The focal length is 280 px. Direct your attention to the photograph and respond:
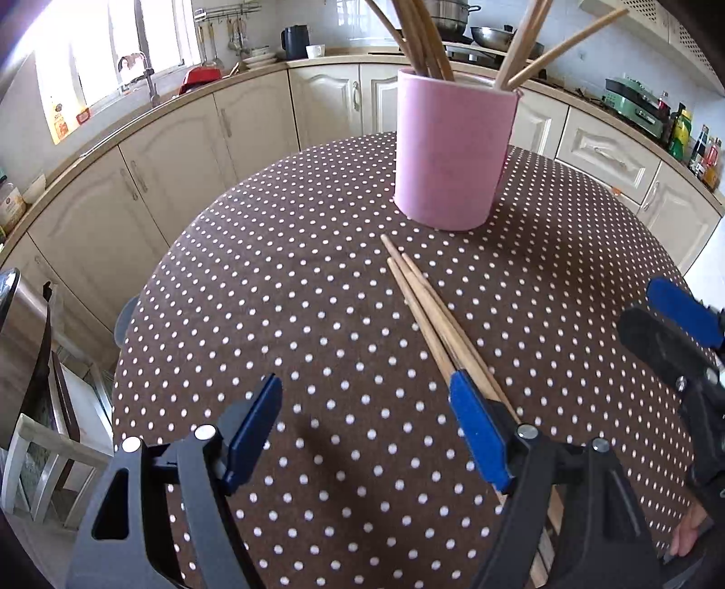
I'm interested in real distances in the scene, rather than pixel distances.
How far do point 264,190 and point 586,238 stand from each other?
359 mm

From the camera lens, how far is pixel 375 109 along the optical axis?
1.036m

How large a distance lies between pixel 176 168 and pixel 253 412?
1237 mm

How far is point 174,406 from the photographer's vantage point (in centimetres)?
14.0

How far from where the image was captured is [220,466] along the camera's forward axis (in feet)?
0.203

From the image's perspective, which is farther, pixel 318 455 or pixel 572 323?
pixel 572 323

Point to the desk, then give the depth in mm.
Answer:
[318, 272], 202 mm

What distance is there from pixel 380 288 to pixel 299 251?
74mm

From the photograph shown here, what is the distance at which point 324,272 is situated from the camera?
7.93 inches

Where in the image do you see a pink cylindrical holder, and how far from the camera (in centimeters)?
(452, 149), 16.7 centimeters

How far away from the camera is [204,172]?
100.1 centimetres

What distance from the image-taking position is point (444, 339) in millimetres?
164

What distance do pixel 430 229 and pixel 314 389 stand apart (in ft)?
0.526

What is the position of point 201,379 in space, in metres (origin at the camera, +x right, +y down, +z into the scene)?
(-0.104, 0.048, 0.153)

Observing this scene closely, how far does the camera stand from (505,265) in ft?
0.660

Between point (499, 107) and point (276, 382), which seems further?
point (499, 107)

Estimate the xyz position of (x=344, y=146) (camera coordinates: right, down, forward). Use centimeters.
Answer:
(-2.8, -21.8, 34.0)

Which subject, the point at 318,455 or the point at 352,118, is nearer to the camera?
the point at 318,455

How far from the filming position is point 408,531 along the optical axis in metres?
0.102
